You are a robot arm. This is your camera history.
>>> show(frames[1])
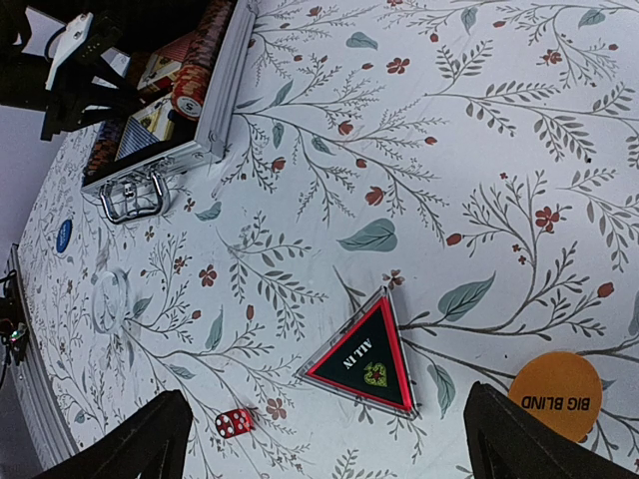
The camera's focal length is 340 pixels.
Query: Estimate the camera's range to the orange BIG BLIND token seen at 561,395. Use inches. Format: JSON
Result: {"estimate_in": 4.6}
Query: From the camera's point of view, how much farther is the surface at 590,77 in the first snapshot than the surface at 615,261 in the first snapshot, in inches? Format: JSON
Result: {"estimate_in": 1.0}
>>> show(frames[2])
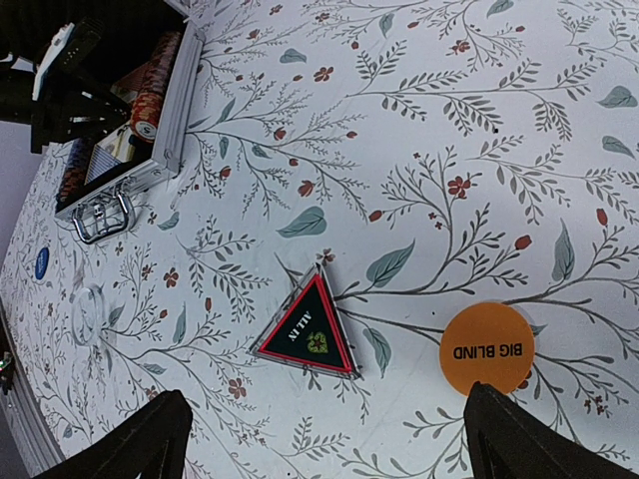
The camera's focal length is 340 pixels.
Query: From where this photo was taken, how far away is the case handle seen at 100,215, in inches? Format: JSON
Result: {"estimate_in": 11.7}
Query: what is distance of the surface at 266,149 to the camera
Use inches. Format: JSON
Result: {"estimate_in": 9.7}
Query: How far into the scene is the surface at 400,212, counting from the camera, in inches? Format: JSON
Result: {"estimate_in": 7.5}
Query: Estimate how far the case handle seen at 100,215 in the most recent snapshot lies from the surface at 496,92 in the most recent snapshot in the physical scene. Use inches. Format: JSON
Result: {"estimate_in": 14.3}
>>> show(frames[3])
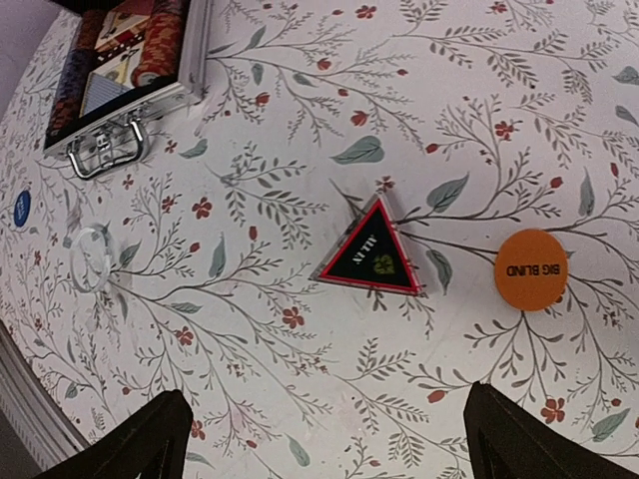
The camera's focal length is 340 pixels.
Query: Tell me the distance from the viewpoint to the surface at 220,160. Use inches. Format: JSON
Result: {"estimate_in": 9.6}
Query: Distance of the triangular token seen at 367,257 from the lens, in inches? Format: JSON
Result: {"estimate_in": 7.9}
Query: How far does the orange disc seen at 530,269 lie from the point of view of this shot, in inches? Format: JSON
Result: {"estimate_in": 6.8}
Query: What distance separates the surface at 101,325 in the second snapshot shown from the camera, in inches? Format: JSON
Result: {"estimate_in": 10.9}
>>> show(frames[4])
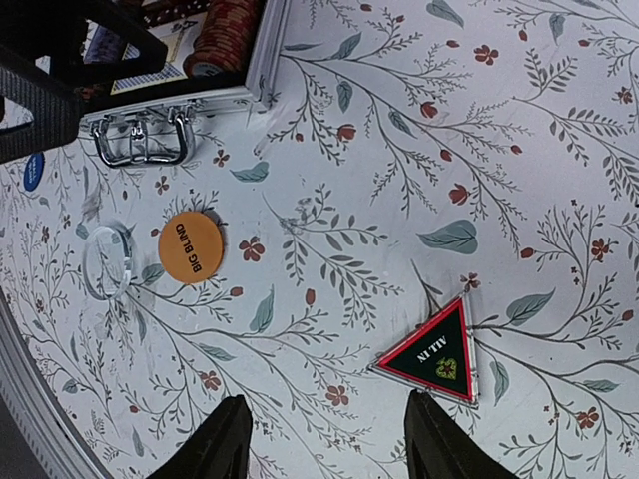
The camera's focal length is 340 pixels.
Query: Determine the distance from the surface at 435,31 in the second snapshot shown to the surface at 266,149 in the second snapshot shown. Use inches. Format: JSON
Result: {"estimate_in": 6.3}
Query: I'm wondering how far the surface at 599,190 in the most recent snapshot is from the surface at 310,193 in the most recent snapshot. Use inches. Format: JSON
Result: {"estimate_in": 7.2}
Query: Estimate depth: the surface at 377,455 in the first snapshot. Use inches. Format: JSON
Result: {"estimate_in": 5.9}
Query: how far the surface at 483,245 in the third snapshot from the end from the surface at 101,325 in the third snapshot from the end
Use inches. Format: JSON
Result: {"estimate_in": 13.0}
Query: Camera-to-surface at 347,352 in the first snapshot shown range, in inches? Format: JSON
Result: {"estimate_in": 6.7}
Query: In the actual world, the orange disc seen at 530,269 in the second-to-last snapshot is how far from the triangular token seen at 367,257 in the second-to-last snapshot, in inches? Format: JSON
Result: {"estimate_in": 3.9}
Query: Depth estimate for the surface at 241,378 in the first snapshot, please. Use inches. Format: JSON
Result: {"estimate_in": 7.8}
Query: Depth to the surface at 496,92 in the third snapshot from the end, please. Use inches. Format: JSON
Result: {"estimate_in": 7.3}
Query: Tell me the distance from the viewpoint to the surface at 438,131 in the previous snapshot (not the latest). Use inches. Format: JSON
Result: {"estimate_in": 8.0}
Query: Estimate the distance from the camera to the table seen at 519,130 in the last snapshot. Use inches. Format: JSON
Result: {"estimate_in": 6.9}
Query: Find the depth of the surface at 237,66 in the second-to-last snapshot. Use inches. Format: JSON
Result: {"estimate_in": 10.0}
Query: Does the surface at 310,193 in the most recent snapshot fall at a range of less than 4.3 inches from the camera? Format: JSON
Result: {"estimate": false}
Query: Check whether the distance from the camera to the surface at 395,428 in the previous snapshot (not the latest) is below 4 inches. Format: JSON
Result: {"estimate": false}
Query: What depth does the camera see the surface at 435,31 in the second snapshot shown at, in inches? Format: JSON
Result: {"estimate_in": 8.5}
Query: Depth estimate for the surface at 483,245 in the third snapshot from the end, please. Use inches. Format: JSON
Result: {"estimate_in": 6.5}
